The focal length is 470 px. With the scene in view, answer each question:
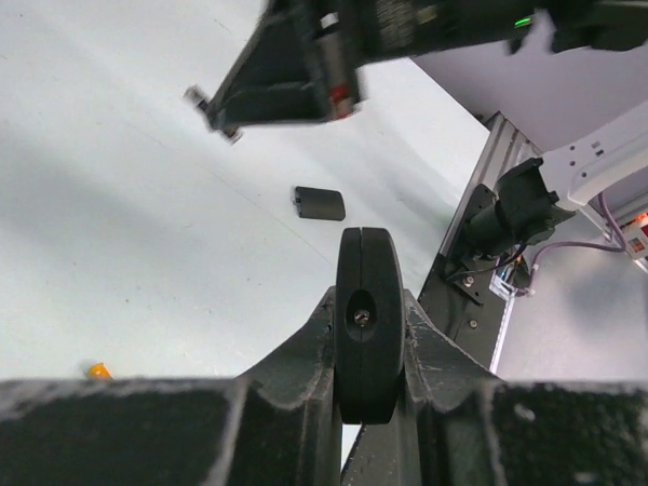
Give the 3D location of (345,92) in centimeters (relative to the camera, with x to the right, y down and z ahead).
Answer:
(1.3, -8.6, 26.5)

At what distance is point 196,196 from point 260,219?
0.07 metres

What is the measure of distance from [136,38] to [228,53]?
0.333 feet

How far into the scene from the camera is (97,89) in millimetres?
478

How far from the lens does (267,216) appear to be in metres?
0.50

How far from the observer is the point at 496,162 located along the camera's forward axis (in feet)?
2.42

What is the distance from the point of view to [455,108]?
76.0 cm

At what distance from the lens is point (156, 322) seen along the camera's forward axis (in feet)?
1.33

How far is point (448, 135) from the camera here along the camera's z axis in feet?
2.35

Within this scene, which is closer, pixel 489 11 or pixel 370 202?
pixel 489 11

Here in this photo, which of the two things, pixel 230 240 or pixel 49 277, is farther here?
pixel 230 240

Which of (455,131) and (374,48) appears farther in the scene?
(455,131)

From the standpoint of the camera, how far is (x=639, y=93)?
67.3cm

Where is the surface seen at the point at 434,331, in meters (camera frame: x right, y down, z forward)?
(0.025, 0.020, 0.101)

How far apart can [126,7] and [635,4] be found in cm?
51.2

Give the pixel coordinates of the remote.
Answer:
[368, 334]

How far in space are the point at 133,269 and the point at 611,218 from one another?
753 millimetres

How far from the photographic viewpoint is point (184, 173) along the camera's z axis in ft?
1.57
